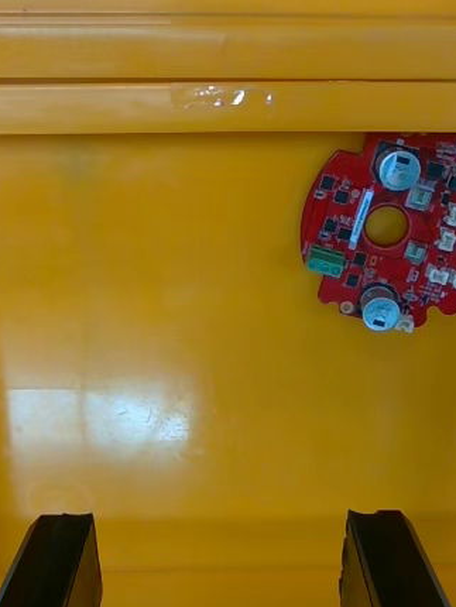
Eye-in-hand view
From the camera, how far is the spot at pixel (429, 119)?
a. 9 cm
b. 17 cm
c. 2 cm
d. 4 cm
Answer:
b.
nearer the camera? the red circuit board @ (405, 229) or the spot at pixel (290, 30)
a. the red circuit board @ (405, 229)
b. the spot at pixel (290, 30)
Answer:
b.
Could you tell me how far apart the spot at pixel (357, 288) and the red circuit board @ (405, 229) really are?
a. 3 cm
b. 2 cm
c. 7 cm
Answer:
a.
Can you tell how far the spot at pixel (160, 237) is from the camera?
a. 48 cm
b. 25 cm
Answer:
b.
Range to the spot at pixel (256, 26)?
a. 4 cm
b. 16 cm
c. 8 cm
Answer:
b.
